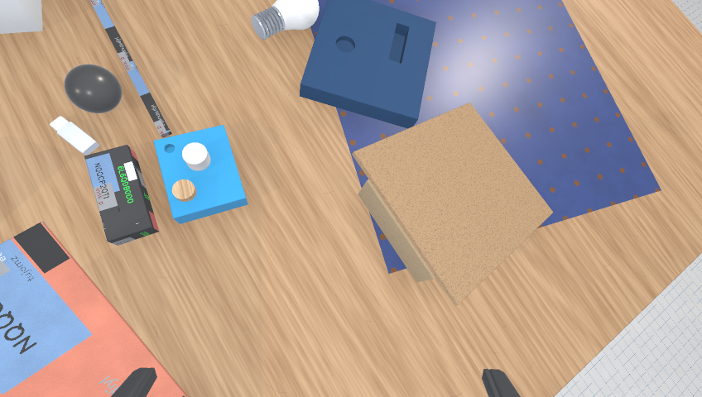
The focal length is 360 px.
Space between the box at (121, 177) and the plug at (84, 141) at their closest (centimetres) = 1.2
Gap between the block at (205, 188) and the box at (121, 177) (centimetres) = 1.8
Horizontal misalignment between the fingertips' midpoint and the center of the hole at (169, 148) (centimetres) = 19.9
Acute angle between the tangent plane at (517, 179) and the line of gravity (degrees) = 73
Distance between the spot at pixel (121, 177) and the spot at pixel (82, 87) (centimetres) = 8.4
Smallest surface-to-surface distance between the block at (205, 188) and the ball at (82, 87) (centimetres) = 5.3
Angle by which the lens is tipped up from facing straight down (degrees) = 20
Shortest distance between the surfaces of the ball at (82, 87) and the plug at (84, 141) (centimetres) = 1.6
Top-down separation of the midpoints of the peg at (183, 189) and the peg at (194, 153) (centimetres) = 3.2
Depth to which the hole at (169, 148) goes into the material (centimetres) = 0.6
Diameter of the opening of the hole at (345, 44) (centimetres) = 2.2
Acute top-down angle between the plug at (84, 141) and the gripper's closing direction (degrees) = 36
